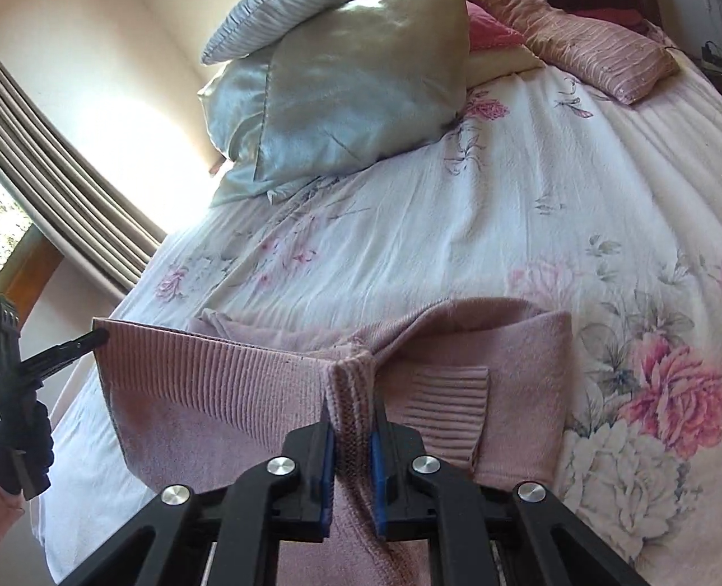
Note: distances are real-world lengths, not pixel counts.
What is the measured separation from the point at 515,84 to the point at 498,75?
53 millimetres

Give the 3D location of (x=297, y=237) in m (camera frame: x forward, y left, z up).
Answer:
(0.556, 0.105, 0.092)

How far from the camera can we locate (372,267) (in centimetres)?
43.0

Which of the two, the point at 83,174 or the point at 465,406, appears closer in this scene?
the point at 465,406

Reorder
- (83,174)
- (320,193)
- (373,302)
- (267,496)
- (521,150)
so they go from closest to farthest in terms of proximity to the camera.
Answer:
(267,496)
(373,302)
(521,150)
(320,193)
(83,174)

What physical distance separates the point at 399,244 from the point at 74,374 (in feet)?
2.72

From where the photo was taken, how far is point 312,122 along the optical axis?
0.61 meters

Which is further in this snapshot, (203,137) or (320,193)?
(203,137)

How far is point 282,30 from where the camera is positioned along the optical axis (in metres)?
0.59

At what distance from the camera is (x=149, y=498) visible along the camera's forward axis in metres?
0.35

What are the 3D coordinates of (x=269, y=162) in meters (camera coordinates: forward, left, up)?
(0.674, 0.191, 0.279)

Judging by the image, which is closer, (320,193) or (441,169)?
(441,169)

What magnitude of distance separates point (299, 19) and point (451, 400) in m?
0.79

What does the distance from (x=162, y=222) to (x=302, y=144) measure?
1.10m

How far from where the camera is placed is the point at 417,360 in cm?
31.2

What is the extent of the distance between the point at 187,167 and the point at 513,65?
5.305ft

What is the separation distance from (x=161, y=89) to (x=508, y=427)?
2057 millimetres

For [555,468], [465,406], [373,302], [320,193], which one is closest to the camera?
[555,468]

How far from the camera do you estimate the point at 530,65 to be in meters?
0.58

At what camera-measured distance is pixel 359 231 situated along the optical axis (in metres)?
0.49

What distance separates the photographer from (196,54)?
1488 mm

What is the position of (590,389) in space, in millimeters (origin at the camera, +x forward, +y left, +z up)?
(230, -192, -78)

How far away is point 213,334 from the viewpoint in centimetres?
48.0
